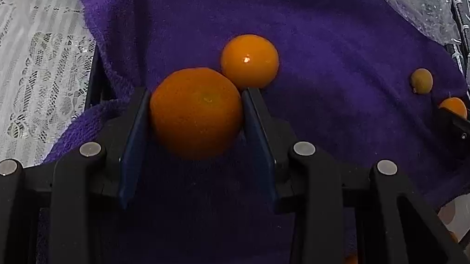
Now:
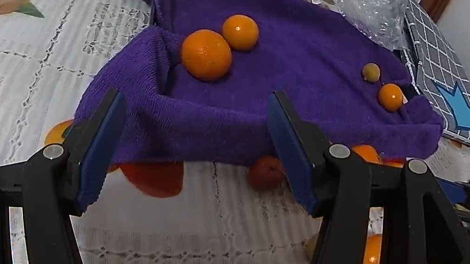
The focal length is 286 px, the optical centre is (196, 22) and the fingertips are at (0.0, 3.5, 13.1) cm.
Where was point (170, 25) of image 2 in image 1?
[137, 65]
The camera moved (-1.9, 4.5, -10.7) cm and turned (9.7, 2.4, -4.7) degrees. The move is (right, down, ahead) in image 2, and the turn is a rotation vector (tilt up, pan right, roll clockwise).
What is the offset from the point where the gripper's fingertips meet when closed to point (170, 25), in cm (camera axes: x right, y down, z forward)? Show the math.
In image 1: (137, 65)
Lens distortion: small
Corrected for the turn = (137, 65) rotated by (-9.7, -2.4, 4.7) degrees = (116, 111)
Parallax in y = 111 - 25 = 86 px
Pixels from centre = 111 - 22 = 89 px
Depth = (focal length × move down - pixels from centre × move ahead) / parallax = (286 × 4.5 - 89 × (-10.7)) / 86 = (1287 - (-952.3)) / 86 = 2239.3 / 86 = 26.0 cm
Right of the camera = (x - centre x) × depth / focal length = (170 - 196) × 26.0 / 286 = -2.4 cm
Down from the camera = (y - centre y) × depth / focal length = (25 - 22) × 26.0 / 286 = 0.3 cm
From the fingertips = (right, down, depth) - fingertips = (-2.4, 0.3, 26.0) - (0.0, 3.5, 13.1) = (-2.4, -3.2, 12.9) cm
If I closed now, would that point be between the fingertips? no
